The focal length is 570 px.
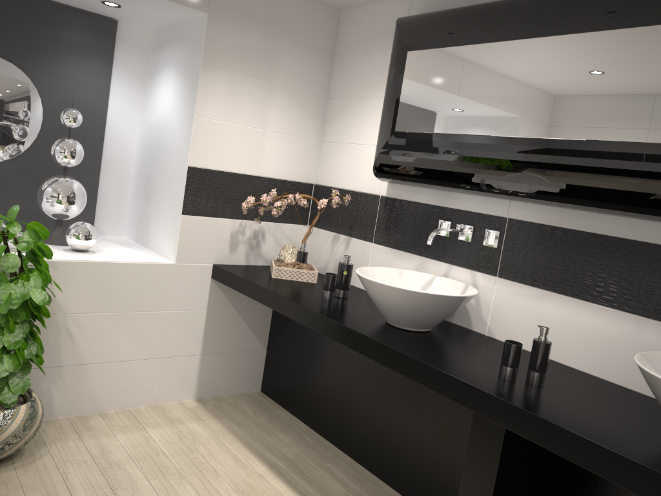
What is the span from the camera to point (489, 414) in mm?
1866

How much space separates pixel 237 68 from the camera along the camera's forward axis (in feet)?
10.8

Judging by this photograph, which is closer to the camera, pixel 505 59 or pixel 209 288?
pixel 505 59

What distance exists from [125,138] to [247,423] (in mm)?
2005

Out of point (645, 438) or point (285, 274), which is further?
point (285, 274)

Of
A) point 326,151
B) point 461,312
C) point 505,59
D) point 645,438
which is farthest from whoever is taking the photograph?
point 326,151

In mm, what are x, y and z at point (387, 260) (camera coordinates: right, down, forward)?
(320, 176, 3206)

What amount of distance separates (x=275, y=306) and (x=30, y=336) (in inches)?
45.1

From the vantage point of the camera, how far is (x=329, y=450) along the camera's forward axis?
10.2ft

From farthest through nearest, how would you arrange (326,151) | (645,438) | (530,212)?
(326,151)
(530,212)
(645,438)

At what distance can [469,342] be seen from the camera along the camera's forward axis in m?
2.49

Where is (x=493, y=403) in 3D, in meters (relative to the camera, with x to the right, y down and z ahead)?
(0.53, 0.57, 1.86)

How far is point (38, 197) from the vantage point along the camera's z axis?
3.23 m

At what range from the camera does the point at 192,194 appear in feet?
10.7

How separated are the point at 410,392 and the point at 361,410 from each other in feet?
1.25

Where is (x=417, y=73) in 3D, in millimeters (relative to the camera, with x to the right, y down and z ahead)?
(419, -752, 2762)

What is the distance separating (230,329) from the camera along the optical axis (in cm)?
356

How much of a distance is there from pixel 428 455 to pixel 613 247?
4.09 feet

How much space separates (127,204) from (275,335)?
4.43 feet

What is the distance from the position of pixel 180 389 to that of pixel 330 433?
938 millimetres

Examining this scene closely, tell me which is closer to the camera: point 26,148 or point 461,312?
point 461,312

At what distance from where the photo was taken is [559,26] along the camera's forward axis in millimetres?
2204

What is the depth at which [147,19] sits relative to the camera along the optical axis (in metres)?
3.51
